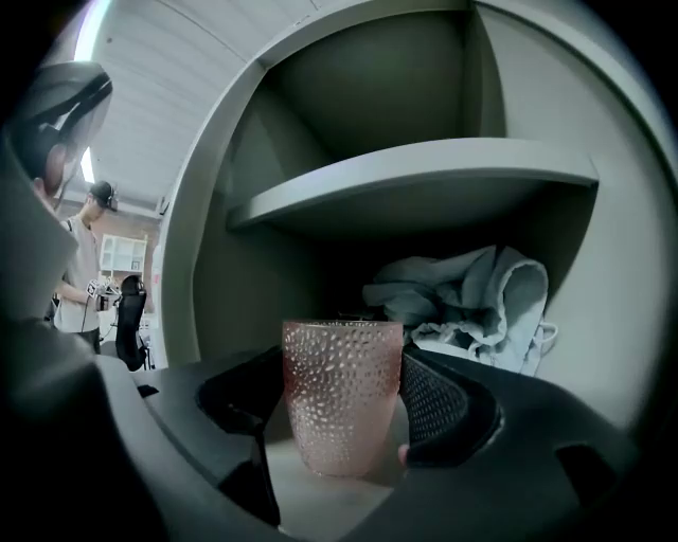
Would you say point (268, 320) sits under 73 millimeters away from the camera? Format: JSON
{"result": false}
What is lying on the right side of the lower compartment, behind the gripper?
It is a crumpled piece of pale grey-blue fabric with a cord.
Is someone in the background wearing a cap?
Yes, a dark cap.
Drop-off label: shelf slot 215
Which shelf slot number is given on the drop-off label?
The drop-off label gives shelf slot 215.
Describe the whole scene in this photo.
A fisheye view shows a dark gripper around a pink textured cup in a pale shelving unit, with crumpled fabric behind it. To the left, people can be seen in a bright room with a white ceiling and a black office chair.
Any idea how far the cup at (341, 371) is from point (372, 366) in millimeters? Format: JSON
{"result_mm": 16}
Depth reading at the cup at (341, 371) in millimeters? Format: JSON
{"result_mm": 71}
Which is nearest the camera out of point (450, 279) and point (313, 201)? Format: JSON
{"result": "point (313, 201)"}
